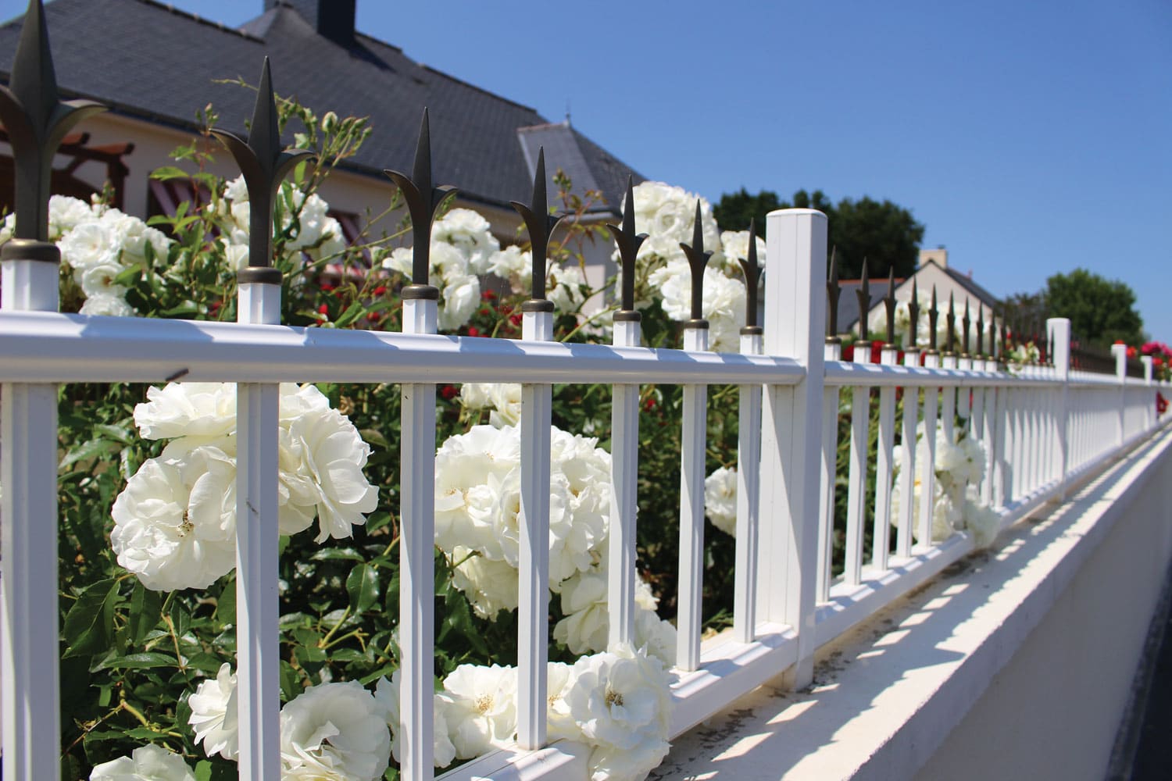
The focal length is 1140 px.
1. What's the distance to the white fence post at column 794, row 426 from the camera position? Use mm. No need to be exact. Digits only.
1245
2. how far away is the flower cluster at column 497, row 525 from the camera in this shot
Use mm. No need to be exact. Digits only.
940
3. Camera-to-white rose at column 178, row 521 range? Use mm. No need to be exact. Digits only.
779
